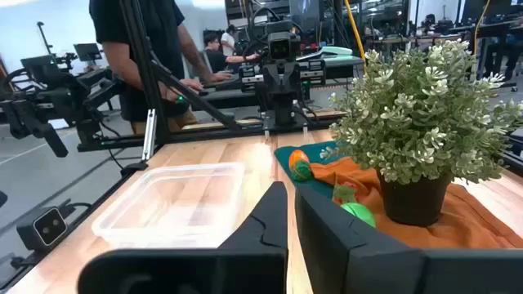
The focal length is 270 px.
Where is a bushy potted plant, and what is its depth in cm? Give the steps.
Location: (422, 130)
Edge pixels: (367, 74), (482, 179)
Apparent size = sqrt((482 - 367)**2 + (179 - 74)**2) = 156 px
Physical size ~ 15.2 cm
Distance = focal length * physical size / apparent size = 270 * 15.2 / 156 = 26.3 cm
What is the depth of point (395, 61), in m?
0.289
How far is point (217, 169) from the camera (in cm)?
43.8
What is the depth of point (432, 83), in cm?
24.2
